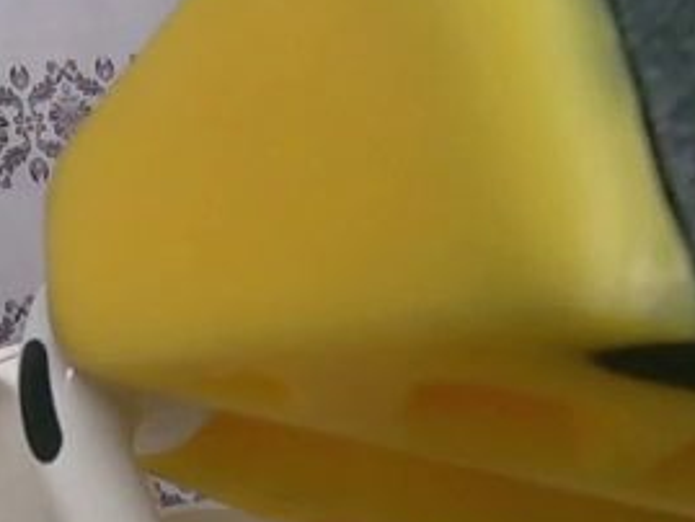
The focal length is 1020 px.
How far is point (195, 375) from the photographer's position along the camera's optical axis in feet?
0.169

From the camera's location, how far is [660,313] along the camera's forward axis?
3.6cm

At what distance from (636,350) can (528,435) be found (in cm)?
1.2

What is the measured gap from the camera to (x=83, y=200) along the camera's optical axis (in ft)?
0.198

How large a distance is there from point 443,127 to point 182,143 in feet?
0.058

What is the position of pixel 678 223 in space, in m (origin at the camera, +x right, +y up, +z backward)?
(0.011, 0.001, -0.037)

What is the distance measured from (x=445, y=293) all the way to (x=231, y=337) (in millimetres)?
13

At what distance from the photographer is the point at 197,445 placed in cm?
6.6

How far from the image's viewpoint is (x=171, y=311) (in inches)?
2.05

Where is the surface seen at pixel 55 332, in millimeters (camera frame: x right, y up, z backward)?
(-18, -4, -61)

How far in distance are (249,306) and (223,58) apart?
14mm

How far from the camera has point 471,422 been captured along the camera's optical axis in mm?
48

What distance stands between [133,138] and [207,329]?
0.046 ft

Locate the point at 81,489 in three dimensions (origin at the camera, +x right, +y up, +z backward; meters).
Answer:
(-0.017, -0.014, -0.062)

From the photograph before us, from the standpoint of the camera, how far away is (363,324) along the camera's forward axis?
0.140 ft

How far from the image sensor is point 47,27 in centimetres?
60.3

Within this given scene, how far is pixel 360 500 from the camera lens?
0.068 meters
